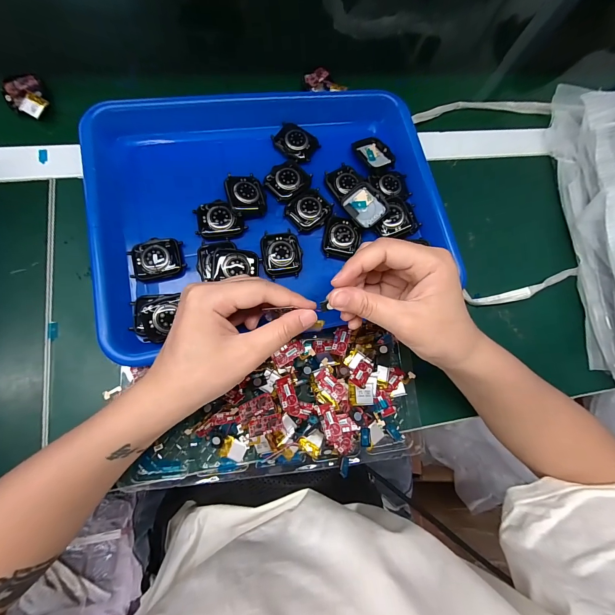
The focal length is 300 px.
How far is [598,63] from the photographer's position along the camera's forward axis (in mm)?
900

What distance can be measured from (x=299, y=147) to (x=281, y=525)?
384 mm

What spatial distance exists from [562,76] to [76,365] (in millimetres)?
1474

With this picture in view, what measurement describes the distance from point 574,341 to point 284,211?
0.35 meters

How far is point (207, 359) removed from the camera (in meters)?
0.19

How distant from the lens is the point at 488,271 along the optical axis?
347 millimetres

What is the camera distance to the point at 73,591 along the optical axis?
2.068ft

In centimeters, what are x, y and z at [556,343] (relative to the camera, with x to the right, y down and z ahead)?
(27.5, 3.9, 34.3)

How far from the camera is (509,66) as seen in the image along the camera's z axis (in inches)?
29.57

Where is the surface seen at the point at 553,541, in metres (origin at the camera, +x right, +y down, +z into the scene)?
(0.182, 0.173, 0.233)

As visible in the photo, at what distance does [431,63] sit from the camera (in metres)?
1.59

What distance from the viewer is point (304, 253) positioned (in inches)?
11.86

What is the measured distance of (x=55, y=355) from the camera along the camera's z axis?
267 mm

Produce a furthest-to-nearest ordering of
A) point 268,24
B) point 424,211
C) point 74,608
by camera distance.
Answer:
point 268,24, point 74,608, point 424,211

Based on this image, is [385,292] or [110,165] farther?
[110,165]

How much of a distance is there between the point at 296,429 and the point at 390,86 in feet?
6.44

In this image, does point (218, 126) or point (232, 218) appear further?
point (218, 126)

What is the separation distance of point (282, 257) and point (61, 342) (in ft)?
0.70

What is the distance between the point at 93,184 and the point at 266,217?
0.498 ft

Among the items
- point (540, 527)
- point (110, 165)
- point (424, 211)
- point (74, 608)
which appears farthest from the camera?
point (74, 608)

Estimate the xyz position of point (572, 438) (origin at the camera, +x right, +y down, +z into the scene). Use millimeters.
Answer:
(217, 107, 256)

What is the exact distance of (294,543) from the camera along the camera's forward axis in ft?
0.91

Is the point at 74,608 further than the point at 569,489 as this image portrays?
Yes
